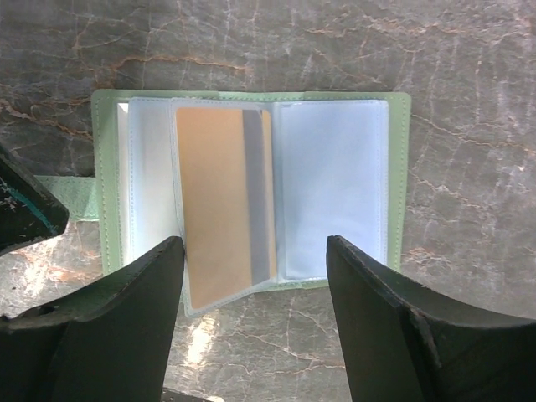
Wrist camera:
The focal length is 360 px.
Q1. Along the approach axis only, how far from the fingertips to the sage-green bifold card holder at (254, 173)?
[A] 2.5 cm [B] 4.1 cm
A1. B

Q2. Estimate the left/right move needed to align the gripper with the sage-green bifold card holder at (254, 173).
A2. 0.1 cm to the left

